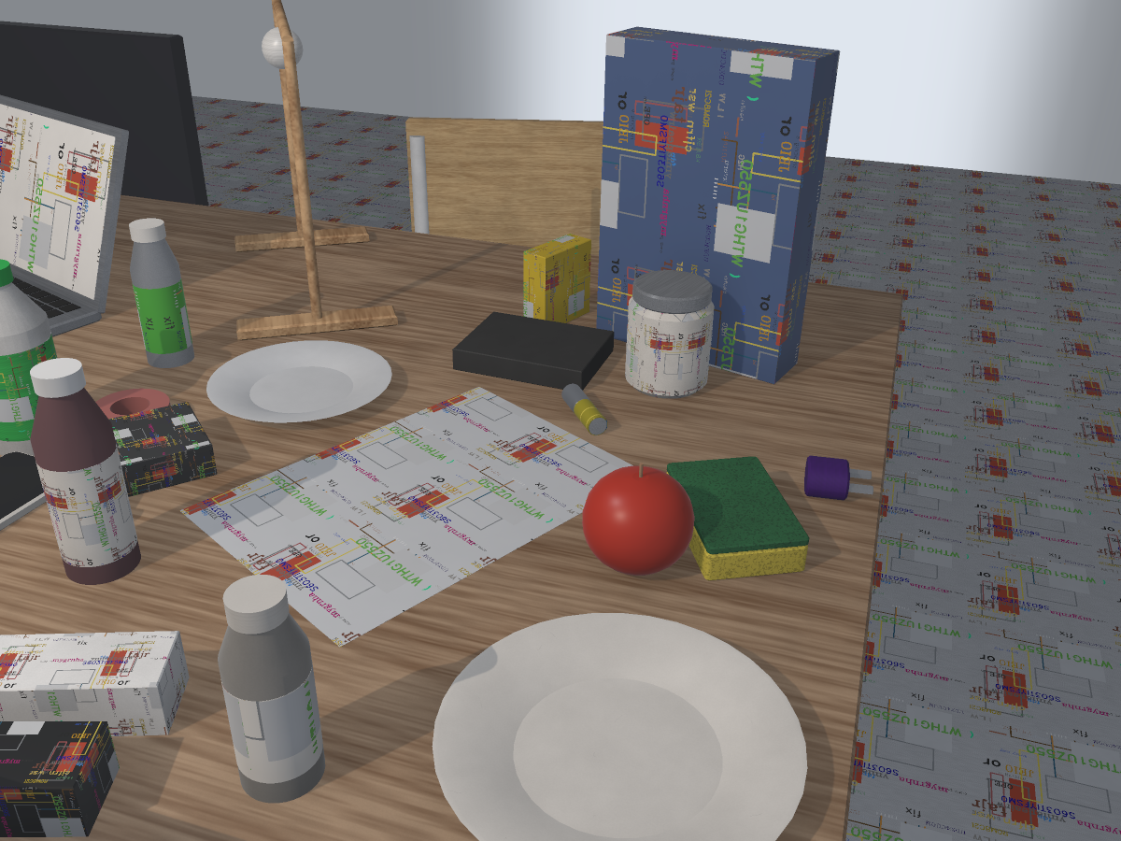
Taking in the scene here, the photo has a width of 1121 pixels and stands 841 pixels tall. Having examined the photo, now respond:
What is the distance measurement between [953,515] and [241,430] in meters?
1.864

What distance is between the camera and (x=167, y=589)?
0.709m

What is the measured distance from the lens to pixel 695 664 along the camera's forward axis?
0.634 metres

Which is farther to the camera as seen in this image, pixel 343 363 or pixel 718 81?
pixel 343 363

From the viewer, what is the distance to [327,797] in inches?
21.99

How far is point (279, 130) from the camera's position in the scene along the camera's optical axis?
206.96 inches

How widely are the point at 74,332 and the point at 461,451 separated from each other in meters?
0.470

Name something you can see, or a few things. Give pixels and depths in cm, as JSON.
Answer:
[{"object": "battery", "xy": [584, 409], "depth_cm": 90.4}, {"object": "bottle", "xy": [159, 296], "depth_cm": 96.4}]

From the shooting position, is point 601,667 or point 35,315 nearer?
point 601,667

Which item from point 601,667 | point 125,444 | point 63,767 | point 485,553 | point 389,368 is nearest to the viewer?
point 63,767

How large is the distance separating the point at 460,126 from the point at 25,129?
0.936m

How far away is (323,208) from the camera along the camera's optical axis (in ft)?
13.717

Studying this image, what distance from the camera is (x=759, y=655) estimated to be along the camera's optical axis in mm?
660

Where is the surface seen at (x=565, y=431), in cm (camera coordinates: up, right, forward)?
(-0.9, 0.4, 90.4)

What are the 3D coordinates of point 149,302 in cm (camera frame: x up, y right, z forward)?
(10.9, -37.7, 96.5)

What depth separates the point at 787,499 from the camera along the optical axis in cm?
81.6

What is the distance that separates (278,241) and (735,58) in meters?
0.637

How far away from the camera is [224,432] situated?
89.4cm
